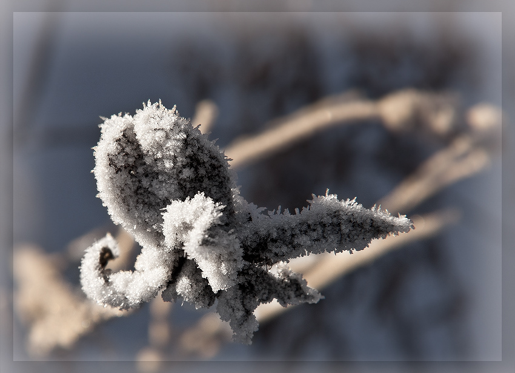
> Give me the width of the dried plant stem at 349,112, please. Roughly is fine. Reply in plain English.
roughly 5 mm
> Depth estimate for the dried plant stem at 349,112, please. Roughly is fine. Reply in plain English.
It's 64 mm away.
